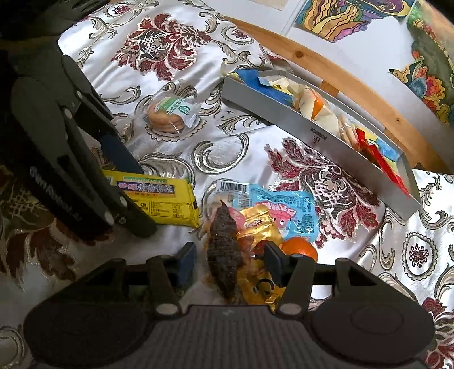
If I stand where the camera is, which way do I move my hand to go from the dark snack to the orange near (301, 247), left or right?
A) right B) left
A)
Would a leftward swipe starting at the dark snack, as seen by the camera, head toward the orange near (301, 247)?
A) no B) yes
A)
